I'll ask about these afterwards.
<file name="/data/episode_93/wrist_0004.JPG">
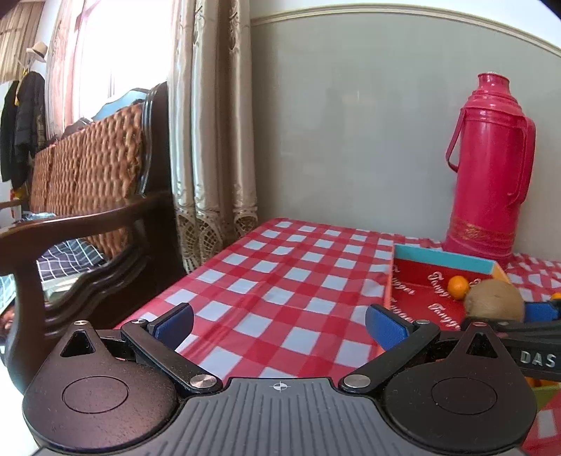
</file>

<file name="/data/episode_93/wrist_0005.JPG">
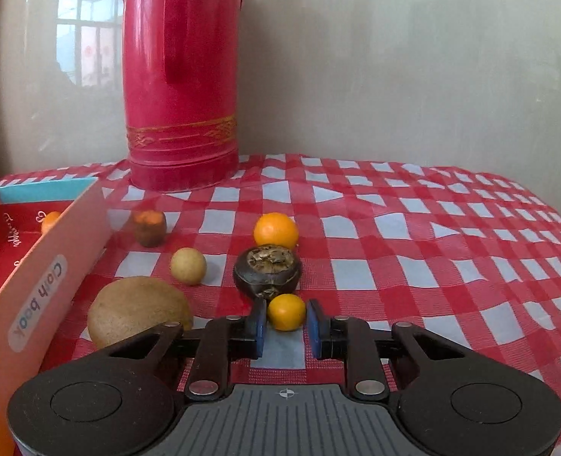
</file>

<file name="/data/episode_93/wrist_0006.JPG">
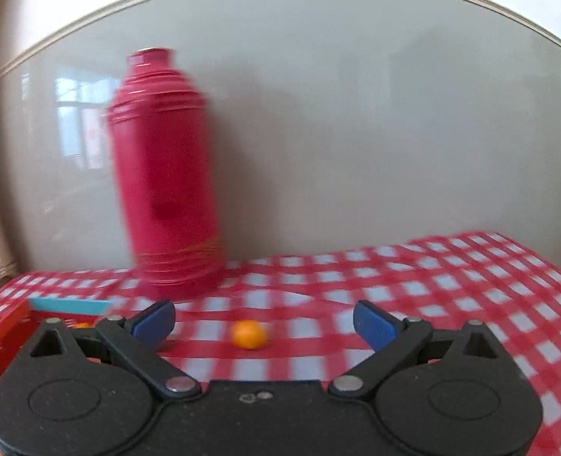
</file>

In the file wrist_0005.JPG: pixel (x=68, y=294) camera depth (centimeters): 16
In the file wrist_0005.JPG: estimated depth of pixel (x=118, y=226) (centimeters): 25
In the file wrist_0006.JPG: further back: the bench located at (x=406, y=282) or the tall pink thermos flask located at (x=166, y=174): bench
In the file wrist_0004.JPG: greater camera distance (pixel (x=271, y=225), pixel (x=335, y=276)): pixel (x=271, y=225)
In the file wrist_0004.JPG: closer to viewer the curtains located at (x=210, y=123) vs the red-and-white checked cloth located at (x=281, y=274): red-and-white checked cloth
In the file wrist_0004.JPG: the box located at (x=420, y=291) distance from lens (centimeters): 33
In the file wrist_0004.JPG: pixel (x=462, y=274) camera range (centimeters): 31
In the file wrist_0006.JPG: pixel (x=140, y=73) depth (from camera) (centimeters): 31
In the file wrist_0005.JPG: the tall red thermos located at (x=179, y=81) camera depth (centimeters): 25
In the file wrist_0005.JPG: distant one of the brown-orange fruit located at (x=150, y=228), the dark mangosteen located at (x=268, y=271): brown-orange fruit
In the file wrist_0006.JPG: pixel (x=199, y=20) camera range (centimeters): 40
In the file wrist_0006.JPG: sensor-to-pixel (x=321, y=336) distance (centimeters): 29
